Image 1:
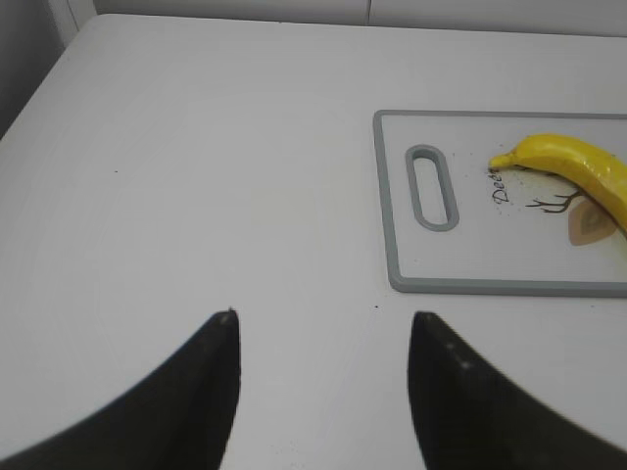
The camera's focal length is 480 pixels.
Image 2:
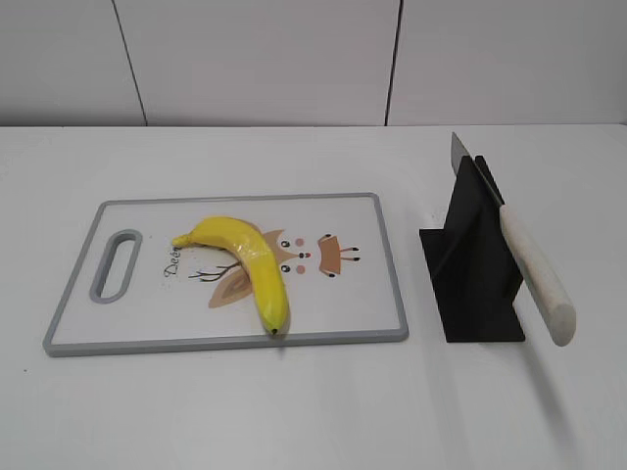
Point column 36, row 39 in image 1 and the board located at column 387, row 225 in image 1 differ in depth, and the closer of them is the board located at column 387, row 225 in image 1.
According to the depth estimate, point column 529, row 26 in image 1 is 660 millimeters from the camera.
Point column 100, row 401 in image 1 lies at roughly 331 millimeters from the camera.
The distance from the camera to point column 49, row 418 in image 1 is 324 millimeters.
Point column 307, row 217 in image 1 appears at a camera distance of 436 millimeters.
